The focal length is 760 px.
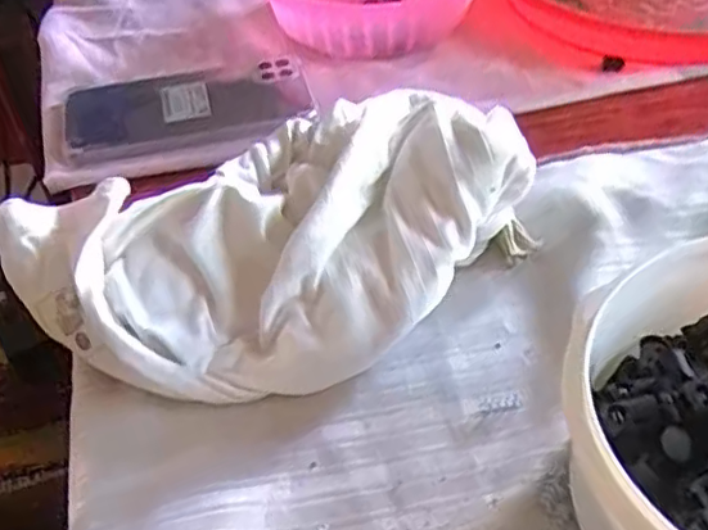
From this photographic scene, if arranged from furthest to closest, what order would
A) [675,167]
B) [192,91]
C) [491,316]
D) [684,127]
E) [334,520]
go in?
[192,91]
[684,127]
[675,167]
[491,316]
[334,520]

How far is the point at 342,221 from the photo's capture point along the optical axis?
14.72 inches

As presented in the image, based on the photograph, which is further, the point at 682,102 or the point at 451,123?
the point at 682,102

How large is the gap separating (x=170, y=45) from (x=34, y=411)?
1.319ft

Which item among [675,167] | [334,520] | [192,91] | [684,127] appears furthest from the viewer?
[192,91]

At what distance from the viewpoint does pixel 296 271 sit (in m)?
0.360

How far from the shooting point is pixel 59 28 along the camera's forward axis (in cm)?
68.8

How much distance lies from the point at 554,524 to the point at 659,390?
0.228 feet

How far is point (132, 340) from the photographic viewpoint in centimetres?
34.6

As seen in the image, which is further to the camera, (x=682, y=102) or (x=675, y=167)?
(x=682, y=102)

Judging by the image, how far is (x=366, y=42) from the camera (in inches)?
21.85

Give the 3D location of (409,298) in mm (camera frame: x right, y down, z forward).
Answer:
(25, 16, 357)

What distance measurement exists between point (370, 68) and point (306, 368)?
29.5 centimetres

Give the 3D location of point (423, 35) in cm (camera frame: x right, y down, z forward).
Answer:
(4.7, -15.8, 54.9)

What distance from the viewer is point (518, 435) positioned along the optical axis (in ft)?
1.111

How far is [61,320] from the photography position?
1.205 feet

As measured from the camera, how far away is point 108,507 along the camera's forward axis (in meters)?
0.318

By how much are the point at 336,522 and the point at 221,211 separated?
0.160 meters

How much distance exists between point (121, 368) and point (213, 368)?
45 mm

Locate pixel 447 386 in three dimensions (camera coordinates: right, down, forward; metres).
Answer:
(0.044, 0.058, 0.358)

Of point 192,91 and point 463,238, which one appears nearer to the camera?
point 463,238

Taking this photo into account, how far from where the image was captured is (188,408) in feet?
1.155

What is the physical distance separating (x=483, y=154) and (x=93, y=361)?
0.688 feet
